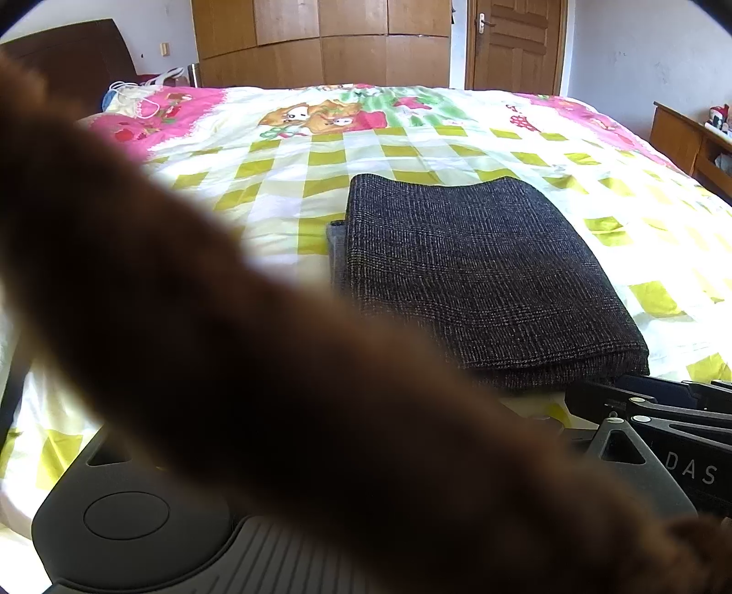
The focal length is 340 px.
Q: When you look at this picture and think about how far things are from the camera, which would you say is nearer, the spot at pixel [425, 149] or the spot at pixel [294, 231]?
A: the spot at pixel [294, 231]
Q: Of the spot at pixel [530, 157] and the spot at pixel [190, 103], which sits deeper in the scene?
A: the spot at pixel [190, 103]
Q: Find the distance between the spot at pixel [191, 52] and the camera.
A: approximately 1530 mm
Q: distance from camera to the spot at pixel [573, 268]?
A: approximately 227 mm
Q: What depth would a depth sensor at the camera report for the spot at pixel [373, 39]?
A: approximately 1678 mm
Q: How far is the spot at pixel [573, 268] away from the spot at pixel [191, 52]?
A: approximately 2522 mm
